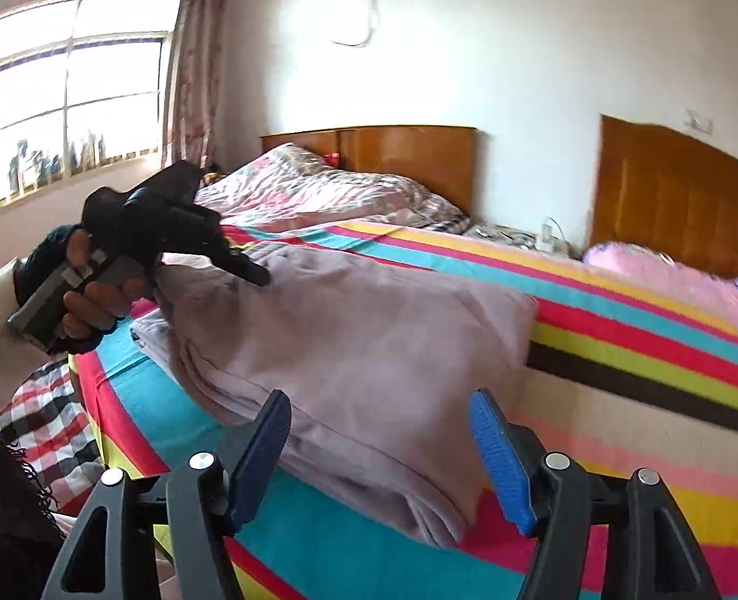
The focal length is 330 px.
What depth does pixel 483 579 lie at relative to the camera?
0.115 metres

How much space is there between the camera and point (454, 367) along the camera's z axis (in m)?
0.200

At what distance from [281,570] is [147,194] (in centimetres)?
26.6

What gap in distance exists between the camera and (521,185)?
1.473 meters

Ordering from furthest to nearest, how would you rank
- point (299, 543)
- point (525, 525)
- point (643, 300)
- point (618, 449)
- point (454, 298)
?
1. point (643, 300)
2. point (454, 298)
3. point (618, 449)
4. point (299, 543)
5. point (525, 525)

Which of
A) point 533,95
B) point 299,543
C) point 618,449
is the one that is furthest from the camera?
point 533,95

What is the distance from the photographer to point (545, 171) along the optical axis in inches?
54.04

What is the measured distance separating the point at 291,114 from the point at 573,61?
5.868ft

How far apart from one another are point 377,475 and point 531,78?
1.774m

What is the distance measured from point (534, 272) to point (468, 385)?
34.9 cm

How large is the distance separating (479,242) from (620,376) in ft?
1.266

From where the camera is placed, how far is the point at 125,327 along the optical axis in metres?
0.339

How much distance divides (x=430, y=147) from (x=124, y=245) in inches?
65.77

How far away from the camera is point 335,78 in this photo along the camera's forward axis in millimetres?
1734

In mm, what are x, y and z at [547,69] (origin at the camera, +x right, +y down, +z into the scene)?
(849, -1140, 1144)

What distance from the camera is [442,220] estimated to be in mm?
1497

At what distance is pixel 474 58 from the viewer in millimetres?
1306

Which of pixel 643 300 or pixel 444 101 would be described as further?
pixel 444 101

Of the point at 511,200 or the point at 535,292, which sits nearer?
the point at 535,292

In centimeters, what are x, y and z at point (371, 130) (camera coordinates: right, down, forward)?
(0.5, -97.3, 172.6)

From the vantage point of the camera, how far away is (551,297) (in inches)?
15.36

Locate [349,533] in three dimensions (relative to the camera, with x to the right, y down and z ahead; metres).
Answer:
(-0.012, 0.127, 0.147)
